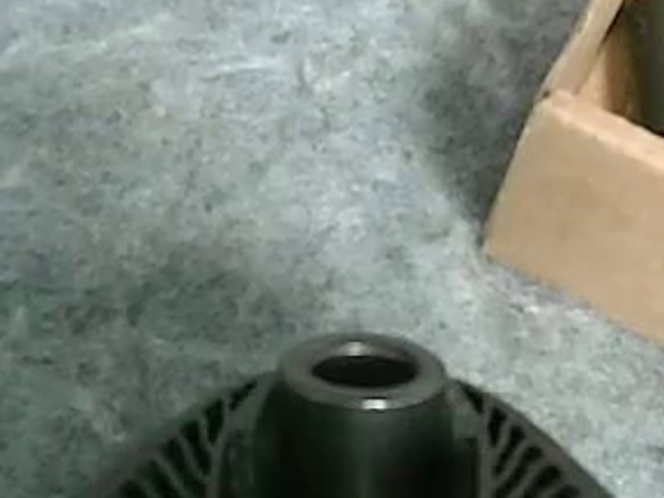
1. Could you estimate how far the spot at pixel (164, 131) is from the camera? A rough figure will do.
About 8 in
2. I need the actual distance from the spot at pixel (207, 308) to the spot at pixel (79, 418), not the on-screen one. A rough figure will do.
About 1 in
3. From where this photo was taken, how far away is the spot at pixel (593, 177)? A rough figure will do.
About 6 in
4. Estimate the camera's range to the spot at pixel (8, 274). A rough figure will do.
About 7 in
